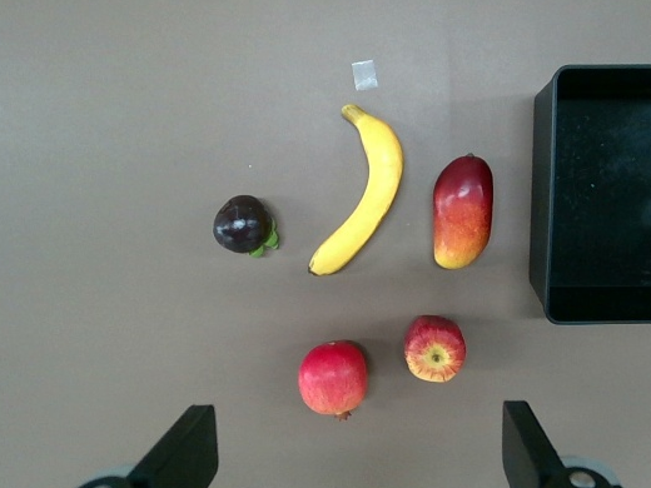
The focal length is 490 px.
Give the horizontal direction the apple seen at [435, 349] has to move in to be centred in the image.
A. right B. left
B. left
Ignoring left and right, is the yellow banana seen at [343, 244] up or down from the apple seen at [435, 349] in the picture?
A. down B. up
B. up
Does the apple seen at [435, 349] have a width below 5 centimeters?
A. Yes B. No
B. No
